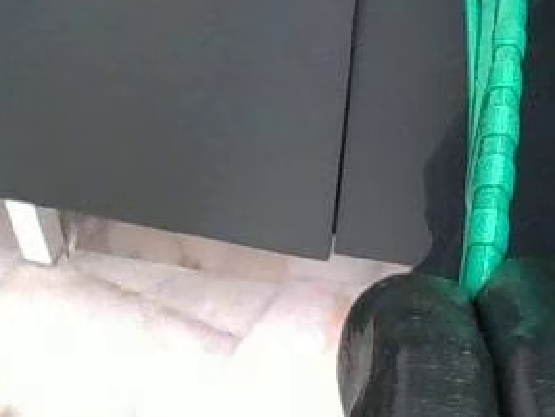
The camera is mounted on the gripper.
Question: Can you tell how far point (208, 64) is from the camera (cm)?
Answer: 62.0

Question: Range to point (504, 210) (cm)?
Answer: 9.4

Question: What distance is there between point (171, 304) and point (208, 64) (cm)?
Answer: 45.0

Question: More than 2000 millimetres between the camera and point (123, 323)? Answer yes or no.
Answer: No

